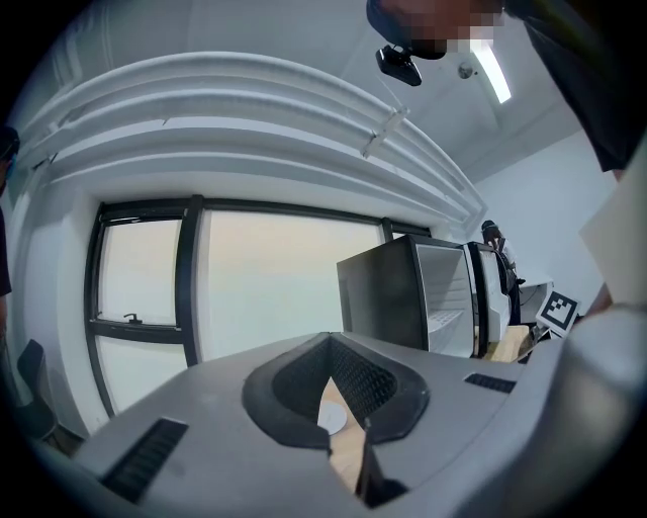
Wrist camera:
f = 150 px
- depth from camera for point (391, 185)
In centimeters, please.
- That's 129.8cm.
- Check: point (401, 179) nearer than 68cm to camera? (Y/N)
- N
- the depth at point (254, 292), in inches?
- The depth is 36.5in.
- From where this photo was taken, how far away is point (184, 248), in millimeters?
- Its depth is about 725mm.
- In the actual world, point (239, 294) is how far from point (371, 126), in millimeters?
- Around 1344mm, point to point.
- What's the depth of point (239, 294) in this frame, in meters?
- Approximately 0.888m.
